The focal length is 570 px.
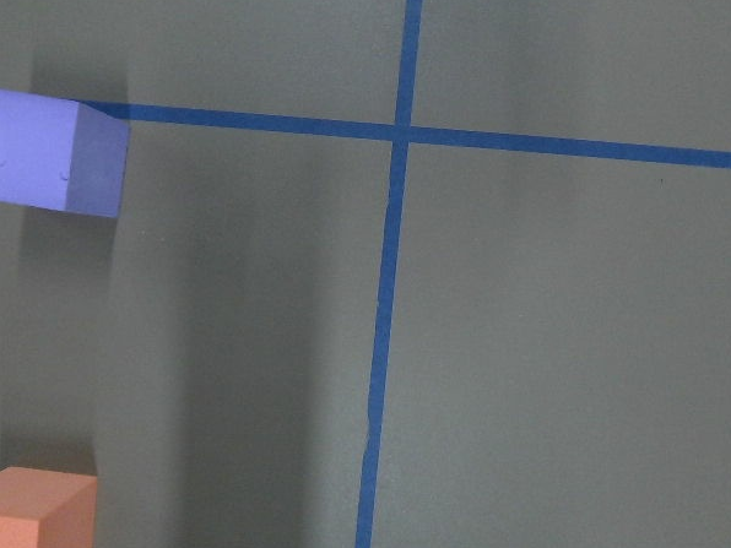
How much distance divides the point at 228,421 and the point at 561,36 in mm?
323

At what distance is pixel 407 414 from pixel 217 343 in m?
0.131

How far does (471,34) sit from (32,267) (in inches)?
12.59

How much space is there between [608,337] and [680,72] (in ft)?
0.562

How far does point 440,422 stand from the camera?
0.364 meters

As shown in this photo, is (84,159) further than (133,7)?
No

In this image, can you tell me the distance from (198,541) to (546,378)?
0.250m

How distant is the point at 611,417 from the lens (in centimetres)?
36.0

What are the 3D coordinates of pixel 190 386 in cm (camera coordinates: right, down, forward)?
(-11.4, 7.3, 37.0)

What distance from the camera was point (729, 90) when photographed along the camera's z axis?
0.352 m

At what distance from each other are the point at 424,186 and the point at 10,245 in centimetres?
27.3

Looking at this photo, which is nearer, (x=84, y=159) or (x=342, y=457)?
(x=84, y=159)

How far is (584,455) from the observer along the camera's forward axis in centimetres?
36.1

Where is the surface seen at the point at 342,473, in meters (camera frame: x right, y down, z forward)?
(-0.015, 0.129, 0.367)

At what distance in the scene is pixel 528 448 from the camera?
1.189 ft

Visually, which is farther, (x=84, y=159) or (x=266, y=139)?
(x=266, y=139)

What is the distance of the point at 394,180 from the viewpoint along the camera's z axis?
36.1 centimetres

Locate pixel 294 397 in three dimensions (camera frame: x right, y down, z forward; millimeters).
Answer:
(-46, 80, 367)

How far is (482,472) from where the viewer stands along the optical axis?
36.4 cm

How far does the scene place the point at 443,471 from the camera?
0.365 metres

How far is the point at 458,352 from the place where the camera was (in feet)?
1.190
